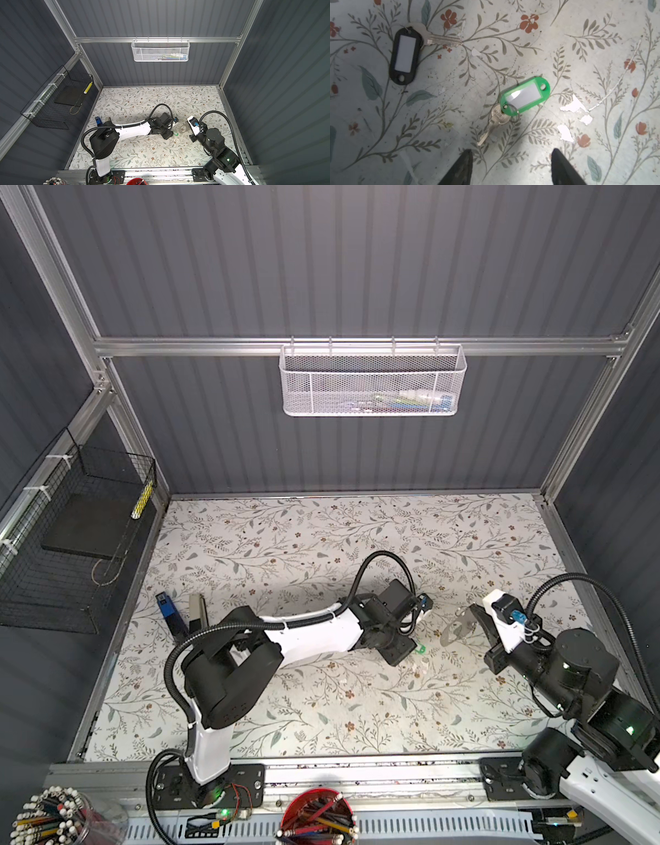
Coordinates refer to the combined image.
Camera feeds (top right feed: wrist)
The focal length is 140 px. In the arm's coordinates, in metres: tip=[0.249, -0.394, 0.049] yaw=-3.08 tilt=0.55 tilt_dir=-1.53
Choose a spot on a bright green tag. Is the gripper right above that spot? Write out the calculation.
Bright green tag: at (525, 95)
Where the gripper would land: (508, 139)
Error right in the picture ≈ 0.014 m
Error up in the picture ≈ 0.037 m
Picture right, in the arm's axes = (cos(yaw), sin(yaw)) = (cos(-3.08), sin(-3.08)) = (-0.998, -0.062)
Picture up, in the arm's axes = (-sin(yaw), cos(yaw)) = (0.062, -0.998)
Move = error right × picture right + error up × picture up = 0.014 × (-0.998, -0.062) + 0.037 × (0.062, -0.998) = (-0.012, -0.038) m
Goal = tip + move = (0.249, -0.394) + (-0.012, -0.038) = (0.237, -0.432) m
Distance to move = √((-0.012)² + (-0.038)²) = 0.040 m
Lined up (within 0.02 m)? 0.040 ≥ 0.02, so no
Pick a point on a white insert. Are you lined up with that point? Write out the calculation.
White insert: at (403, 55)
Where the gripper would land: (508, 139)
Error right in the picture ≈ -0.096 m
Error up in the picture ≈ 0.071 m
Picture right, in the arm's axes = (cos(yaw), sin(yaw)) = (cos(-3.08), sin(-3.08)) = (-0.998, -0.062)
Picture up, in the arm's axes = (-sin(yaw), cos(yaw)) = (0.062, -0.998)
Move = error right × picture right + error up × picture up = -0.096 × (-0.998, -0.062) + 0.071 × (0.062, -0.998) = (0.100, -0.065) m
Goal = tip + move = (0.249, -0.394) + (0.100, -0.065) = (0.349, -0.459) m
Distance to move = √(0.100² + (-0.065)²) = 0.119 m
Lined up (within 0.02 m)? 0.119 ≥ 0.02, so no
